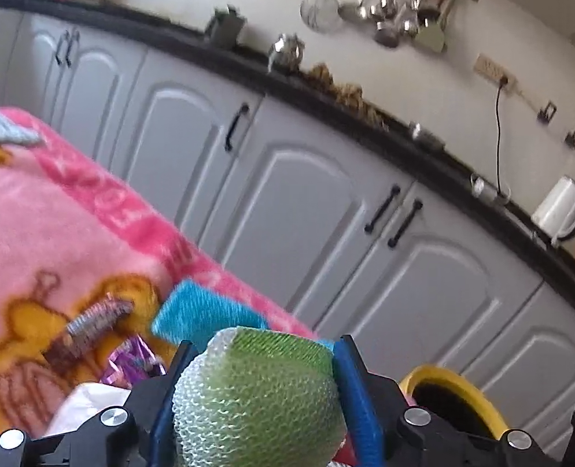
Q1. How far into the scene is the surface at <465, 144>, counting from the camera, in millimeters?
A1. 1139 millimeters.

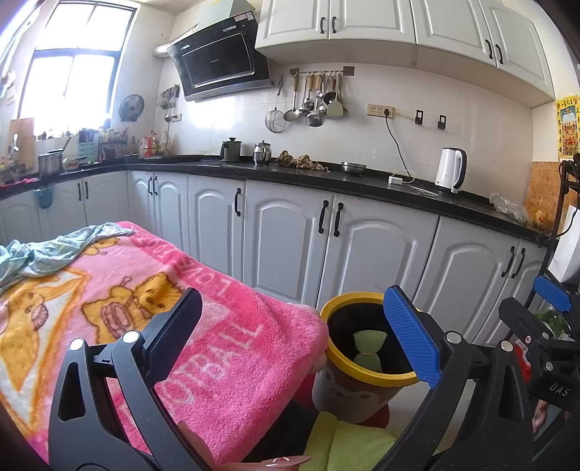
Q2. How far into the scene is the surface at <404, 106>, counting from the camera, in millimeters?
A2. 1018 millimeters.

